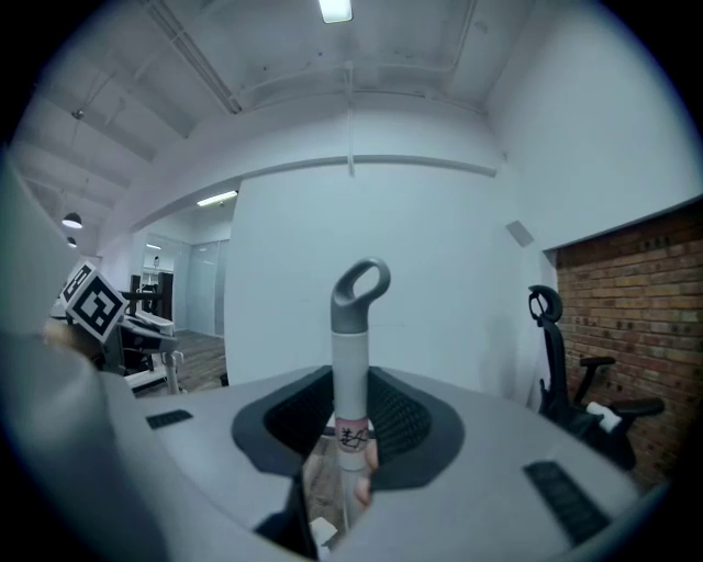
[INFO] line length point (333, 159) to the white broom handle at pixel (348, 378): 57 inches.
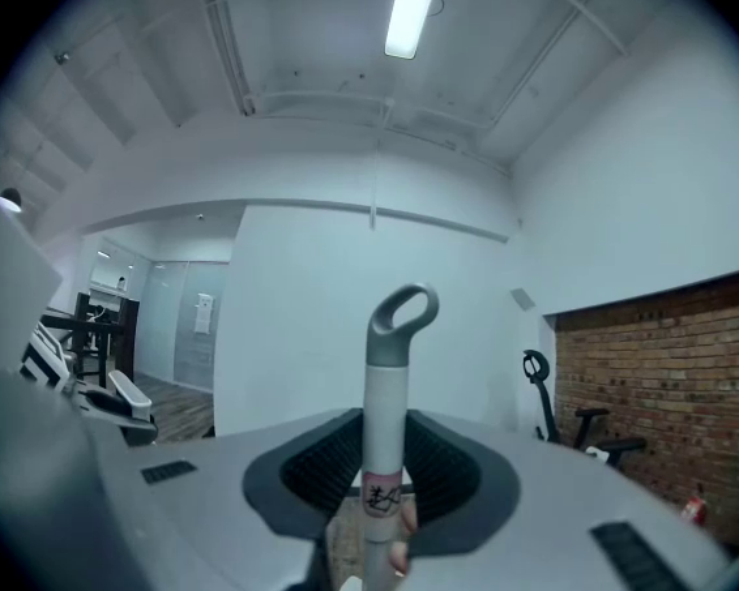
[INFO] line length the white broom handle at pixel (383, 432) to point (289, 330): 50 inches.
